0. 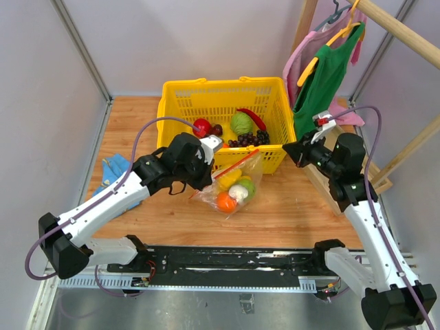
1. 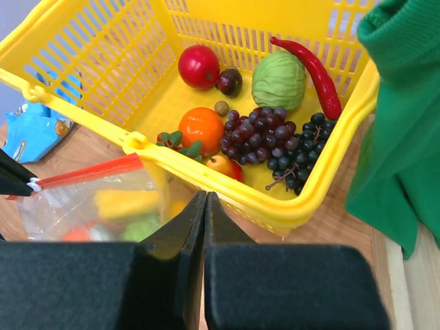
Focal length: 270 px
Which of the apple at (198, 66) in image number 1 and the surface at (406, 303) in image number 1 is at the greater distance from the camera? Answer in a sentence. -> The more distant is the apple at (198, 66) in image number 1.
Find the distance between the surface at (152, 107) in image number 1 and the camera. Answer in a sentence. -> I'd estimate 56.0 cm.
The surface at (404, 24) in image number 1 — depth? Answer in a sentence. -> It's about 10.7 cm away.
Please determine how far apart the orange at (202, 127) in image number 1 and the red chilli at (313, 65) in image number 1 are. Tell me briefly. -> Estimated: 19.5 cm.
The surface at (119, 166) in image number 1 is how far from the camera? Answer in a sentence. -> The depth is 22.8 cm.
